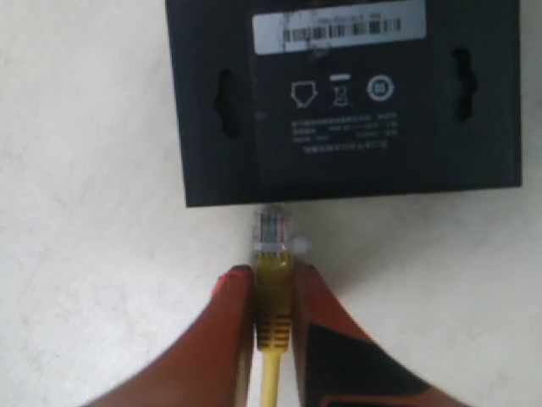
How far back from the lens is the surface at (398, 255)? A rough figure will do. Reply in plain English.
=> 127 mm, roughly.
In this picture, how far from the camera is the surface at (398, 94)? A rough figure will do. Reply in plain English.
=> About 98 mm from the camera.
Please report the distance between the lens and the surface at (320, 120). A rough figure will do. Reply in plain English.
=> 100 mm.
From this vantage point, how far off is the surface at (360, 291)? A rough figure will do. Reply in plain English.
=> That's 129 mm.
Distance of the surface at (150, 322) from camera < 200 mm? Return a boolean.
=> True
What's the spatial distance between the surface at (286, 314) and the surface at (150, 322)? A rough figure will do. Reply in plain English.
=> The distance is about 49 mm.
